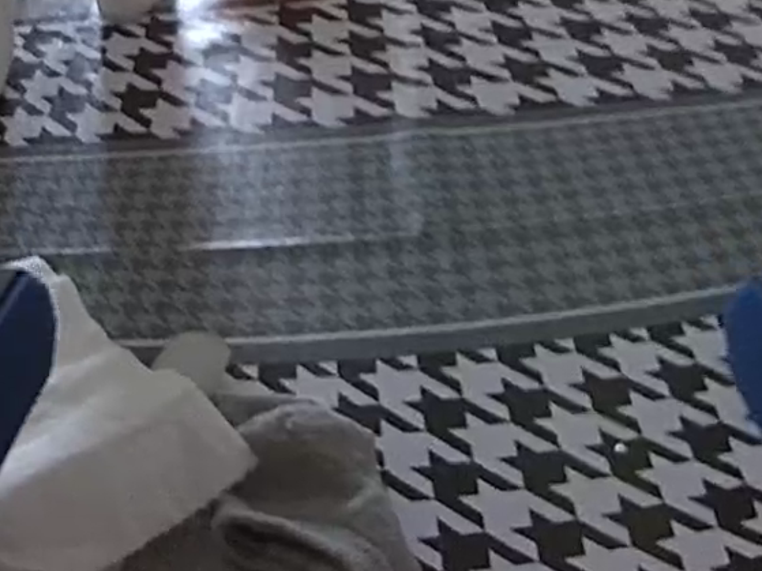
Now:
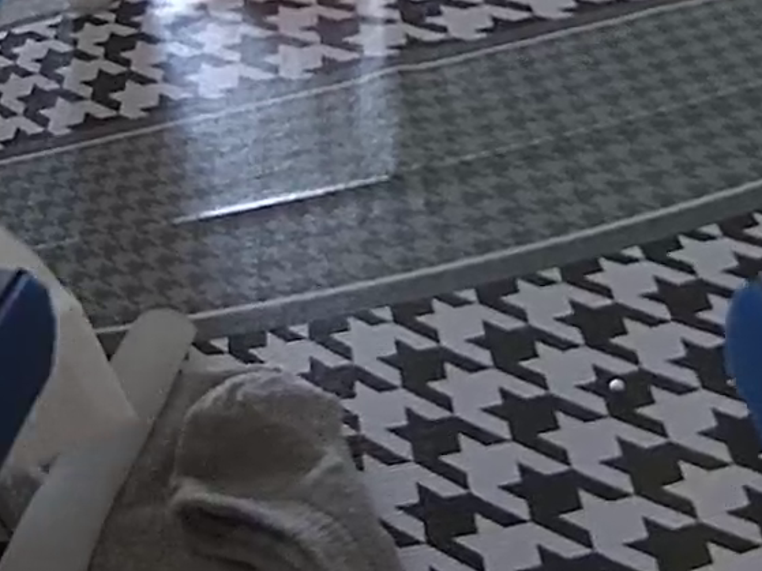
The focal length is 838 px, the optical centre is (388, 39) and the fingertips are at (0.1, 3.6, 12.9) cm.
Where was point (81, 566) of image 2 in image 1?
[114, 570]
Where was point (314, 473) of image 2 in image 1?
[356, 501]
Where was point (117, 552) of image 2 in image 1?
[151, 559]
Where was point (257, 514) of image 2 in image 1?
[301, 534]
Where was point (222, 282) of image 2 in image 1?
[253, 312]
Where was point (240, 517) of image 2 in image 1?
[282, 535]
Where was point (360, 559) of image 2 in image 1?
out of view
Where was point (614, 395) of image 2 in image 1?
[617, 457]
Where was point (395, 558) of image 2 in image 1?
out of view
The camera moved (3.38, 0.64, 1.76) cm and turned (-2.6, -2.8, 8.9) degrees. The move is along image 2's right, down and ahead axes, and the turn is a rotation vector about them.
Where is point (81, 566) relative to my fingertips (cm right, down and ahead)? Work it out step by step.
Same point in image 1: (114, 570)
Lens distortion: too large to triangulate
Depth by eye ≈ 15.8 cm
Right of the camera ≈ -7.2 cm
Down from the camera ≈ 12.3 cm
Offset = (right, down, depth) − fingertips = (-7.2, 12.3, 15.8) − (0.1, 3.6, 12.9) = (-7.3, 8.7, 2.9) cm
Between the fingers? no
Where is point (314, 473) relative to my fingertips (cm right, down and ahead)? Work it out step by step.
Same point in image 1: (356, 501)
Lens distortion: too large to triangulate
Depth by eye ≈ 16.6 cm
Right of the camera ≈ -1.6 cm
Down from the camera ≈ 9.5 cm
Offset = (right, down, depth) − fingertips = (-1.6, 9.5, 16.6) − (0.1, 3.6, 12.9) = (-1.7, 5.9, 3.7) cm
Between the fingers? no
